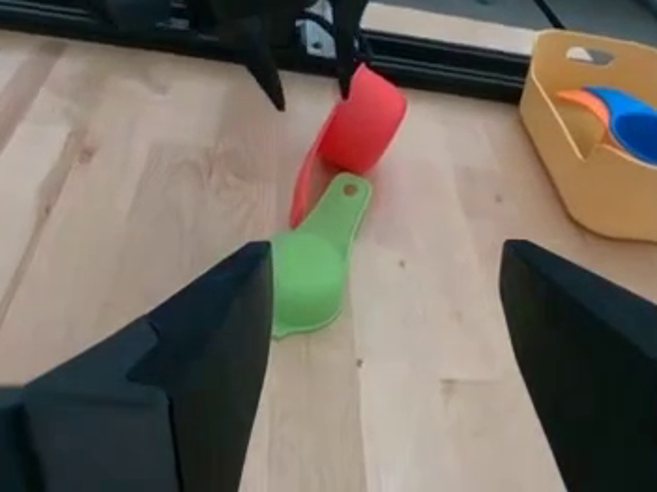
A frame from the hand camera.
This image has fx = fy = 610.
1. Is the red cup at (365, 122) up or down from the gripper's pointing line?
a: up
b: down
b
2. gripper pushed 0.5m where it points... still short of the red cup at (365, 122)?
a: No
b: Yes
a
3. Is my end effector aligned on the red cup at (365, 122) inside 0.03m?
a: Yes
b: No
b
